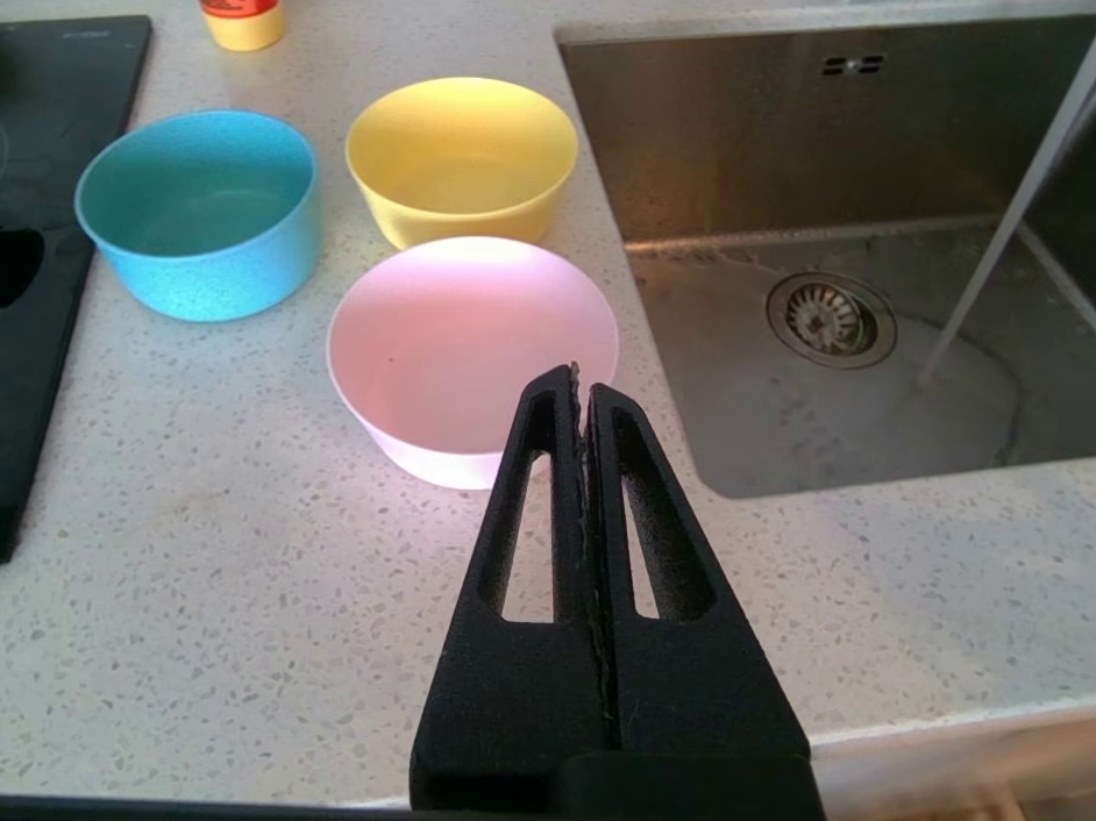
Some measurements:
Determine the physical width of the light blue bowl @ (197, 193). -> 0.111 m.
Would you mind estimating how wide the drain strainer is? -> 0.118 m.
